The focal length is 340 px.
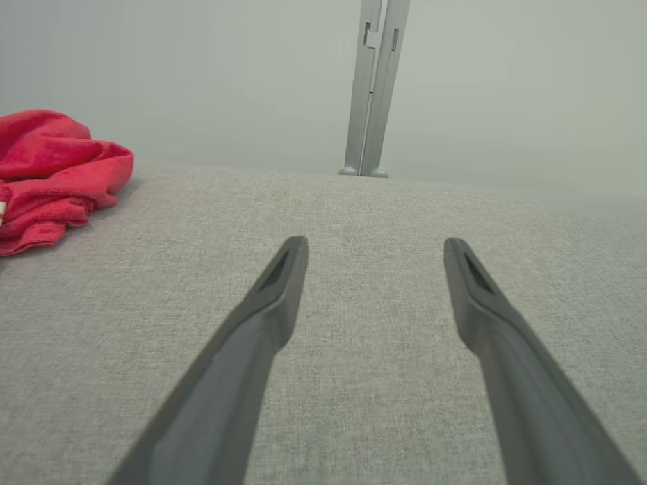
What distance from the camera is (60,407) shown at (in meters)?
0.17

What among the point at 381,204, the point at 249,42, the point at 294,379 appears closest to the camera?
the point at 294,379

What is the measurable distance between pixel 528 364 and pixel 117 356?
0.20 m

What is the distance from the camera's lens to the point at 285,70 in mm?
592

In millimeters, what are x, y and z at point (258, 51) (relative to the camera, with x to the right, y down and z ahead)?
(-109, -324, 574)

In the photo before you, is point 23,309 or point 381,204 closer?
point 23,309

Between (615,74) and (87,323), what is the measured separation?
34.61 inches

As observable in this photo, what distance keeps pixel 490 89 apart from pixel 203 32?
51.6cm

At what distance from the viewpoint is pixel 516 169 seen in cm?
70.3

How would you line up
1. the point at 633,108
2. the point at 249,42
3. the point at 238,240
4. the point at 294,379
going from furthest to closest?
1. the point at 633,108
2. the point at 249,42
3. the point at 238,240
4. the point at 294,379

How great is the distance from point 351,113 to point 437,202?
14.21 inches

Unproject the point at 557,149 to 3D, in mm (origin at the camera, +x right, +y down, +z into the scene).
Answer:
(508, -203, 674)

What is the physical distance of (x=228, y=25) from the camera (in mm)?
551

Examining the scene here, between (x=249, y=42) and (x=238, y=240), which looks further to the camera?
(x=249, y=42)

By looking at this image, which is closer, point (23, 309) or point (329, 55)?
point (23, 309)

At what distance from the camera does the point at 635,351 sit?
0.665ft

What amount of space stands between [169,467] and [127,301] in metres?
0.19

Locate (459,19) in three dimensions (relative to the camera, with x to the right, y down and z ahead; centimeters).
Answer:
(23.0, -38.0, 53.5)

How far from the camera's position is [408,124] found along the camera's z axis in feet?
2.12

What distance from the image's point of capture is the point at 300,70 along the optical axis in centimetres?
59.2

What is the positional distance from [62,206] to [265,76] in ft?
1.45

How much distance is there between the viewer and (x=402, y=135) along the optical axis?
660 mm

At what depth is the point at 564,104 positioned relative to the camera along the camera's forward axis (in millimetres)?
615
